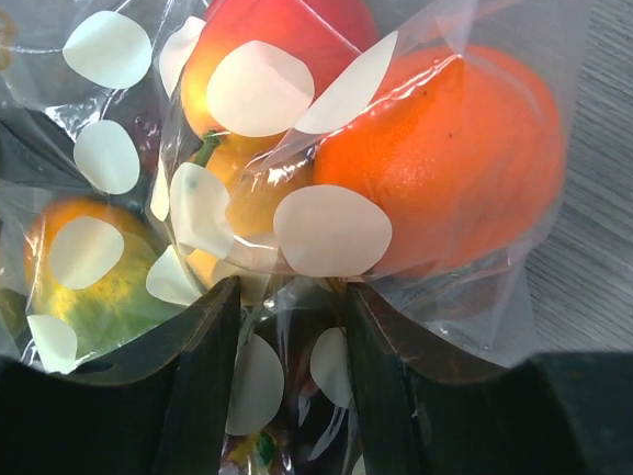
Where along the depth axis is the zip-top bag at pixel x=331, y=233, counting from the camera, in m? 0.106 m.
Estimate the camera's range to the spot at pixel x=546, y=179. Give it in m. 0.114 m.
Which is closer: the spot at pixel x=574, y=31, the spot at pixel x=331, y=124? The spot at pixel x=331, y=124.
